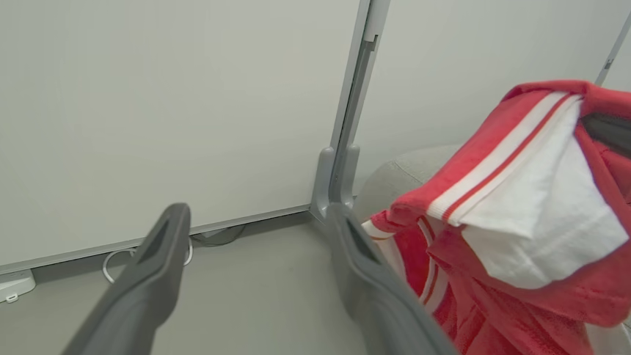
1. How far does the camera sit from point [577, 258], in centimetres?
18cm.
2. Does point [624, 78] appear closer to the camera than point [472, 2] in this picture? Reply YES or NO.
NO.
3. What distance separates point [193, 30] from the camera, in centimetres?
59cm.
4. Work out whether point [92, 166] or point [285, 251] is the more distant one.
Point [285, 251].
5. Find the distance between point [568, 288] and the camera. (in centimetres)
19cm.
6. how far is point [92, 166] from point [624, 78] in real life
(in centimetres)
170cm.
